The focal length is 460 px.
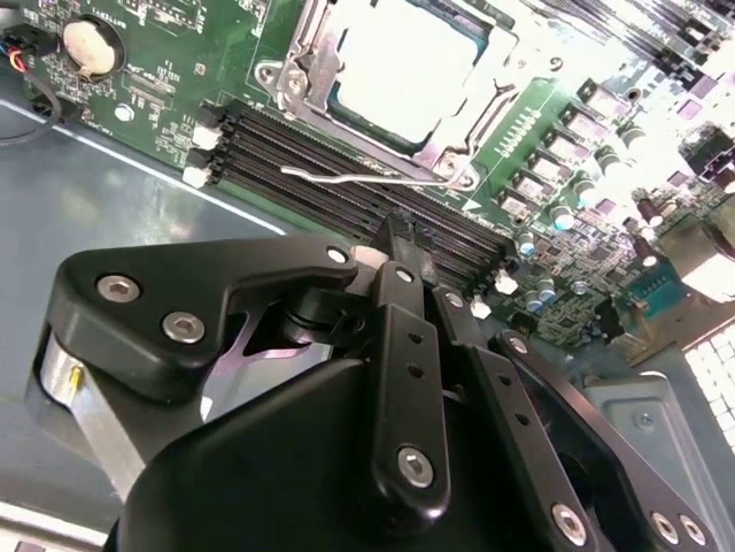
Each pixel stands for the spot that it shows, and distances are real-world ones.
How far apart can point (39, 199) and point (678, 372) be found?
0.895ft

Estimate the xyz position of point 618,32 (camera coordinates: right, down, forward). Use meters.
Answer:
(0.086, -0.082, 0.154)

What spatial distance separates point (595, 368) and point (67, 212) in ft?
0.845

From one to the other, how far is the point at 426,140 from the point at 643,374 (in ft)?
0.486

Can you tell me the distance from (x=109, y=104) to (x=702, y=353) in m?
0.276

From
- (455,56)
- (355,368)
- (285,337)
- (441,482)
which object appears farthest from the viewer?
(455,56)

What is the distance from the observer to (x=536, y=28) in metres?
0.156

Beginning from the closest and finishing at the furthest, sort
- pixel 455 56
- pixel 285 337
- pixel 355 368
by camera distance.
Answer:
1. pixel 355 368
2. pixel 285 337
3. pixel 455 56

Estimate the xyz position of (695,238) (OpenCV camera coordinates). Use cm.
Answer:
(13.7, -1.5, 18.8)

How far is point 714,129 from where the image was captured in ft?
0.561

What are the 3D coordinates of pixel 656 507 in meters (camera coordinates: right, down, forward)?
(0.052, 0.042, 0.080)

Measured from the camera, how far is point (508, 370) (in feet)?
0.316

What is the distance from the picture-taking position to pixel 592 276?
0.735 feet

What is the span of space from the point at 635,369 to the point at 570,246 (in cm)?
6.8

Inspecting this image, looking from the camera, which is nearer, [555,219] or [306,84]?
[306,84]

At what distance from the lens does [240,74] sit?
0.594 ft

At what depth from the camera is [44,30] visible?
7.09 inches

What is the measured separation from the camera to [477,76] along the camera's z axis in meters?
0.164

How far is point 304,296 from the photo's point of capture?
0.343 ft

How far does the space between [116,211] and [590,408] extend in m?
0.184

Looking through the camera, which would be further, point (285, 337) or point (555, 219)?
point (555, 219)

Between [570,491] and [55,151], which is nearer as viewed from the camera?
[570,491]

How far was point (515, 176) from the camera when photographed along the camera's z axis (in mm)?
194
